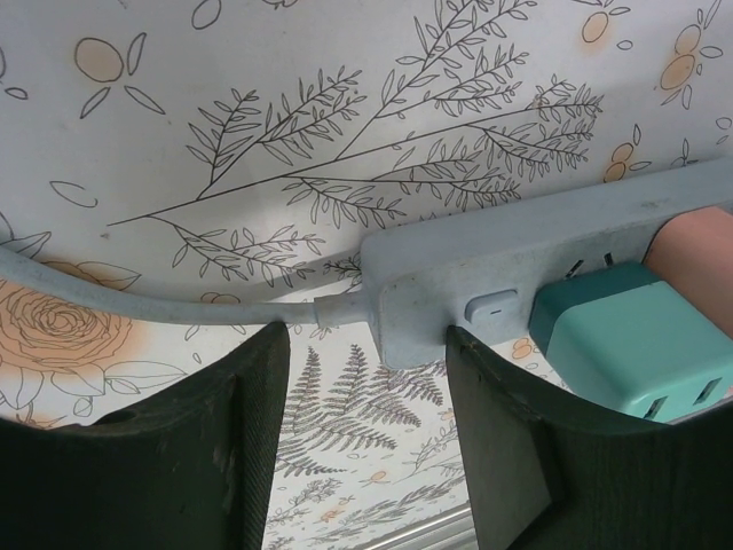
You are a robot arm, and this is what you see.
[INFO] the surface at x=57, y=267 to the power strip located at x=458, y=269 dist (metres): 0.114
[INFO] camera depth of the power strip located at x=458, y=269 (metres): 0.135
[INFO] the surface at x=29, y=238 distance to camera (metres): 0.116
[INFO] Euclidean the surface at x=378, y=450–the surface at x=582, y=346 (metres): 0.141
